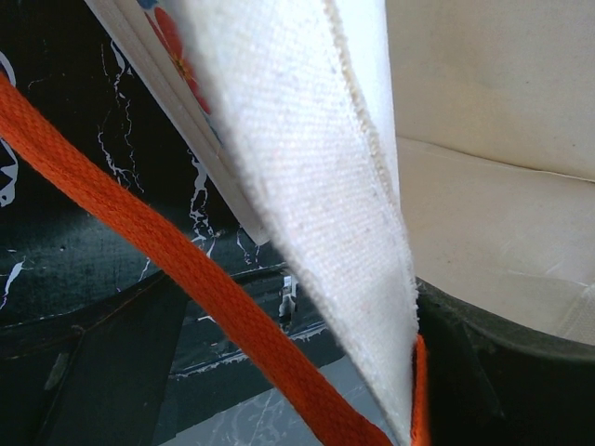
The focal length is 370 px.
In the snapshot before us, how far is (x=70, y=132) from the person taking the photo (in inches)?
7.55

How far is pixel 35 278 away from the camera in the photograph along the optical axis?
202 millimetres

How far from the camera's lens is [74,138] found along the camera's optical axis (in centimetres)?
19.4

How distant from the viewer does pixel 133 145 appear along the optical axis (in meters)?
0.212

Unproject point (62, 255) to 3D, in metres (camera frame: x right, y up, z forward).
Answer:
(-0.131, -0.017, 0.207)

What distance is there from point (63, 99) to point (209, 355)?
8.17 inches

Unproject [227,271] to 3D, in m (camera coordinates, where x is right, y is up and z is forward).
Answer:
(-0.049, -0.036, 0.281)

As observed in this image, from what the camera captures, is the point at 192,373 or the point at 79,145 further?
the point at 192,373

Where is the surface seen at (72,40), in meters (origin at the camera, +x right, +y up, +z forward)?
(-0.110, 0.093, 0.181)

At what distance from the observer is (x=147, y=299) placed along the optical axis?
11.4 cm

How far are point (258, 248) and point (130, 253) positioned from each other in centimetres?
9.8

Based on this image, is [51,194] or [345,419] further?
[51,194]

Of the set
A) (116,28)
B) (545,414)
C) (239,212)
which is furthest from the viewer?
(239,212)

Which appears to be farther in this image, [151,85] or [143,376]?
[151,85]

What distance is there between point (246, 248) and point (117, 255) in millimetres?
94

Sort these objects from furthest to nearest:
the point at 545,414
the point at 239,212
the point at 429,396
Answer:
1. the point at 239,212
2. the point at 429,396
3. the point at 545,414

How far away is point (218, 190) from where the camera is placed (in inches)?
10.02

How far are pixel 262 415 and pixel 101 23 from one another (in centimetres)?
34.5

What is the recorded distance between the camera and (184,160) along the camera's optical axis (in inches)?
9.20

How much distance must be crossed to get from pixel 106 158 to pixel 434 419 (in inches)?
7.93

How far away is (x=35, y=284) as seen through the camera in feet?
0.667

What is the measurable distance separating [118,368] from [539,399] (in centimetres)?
9.8

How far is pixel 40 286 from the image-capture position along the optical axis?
0.672ft
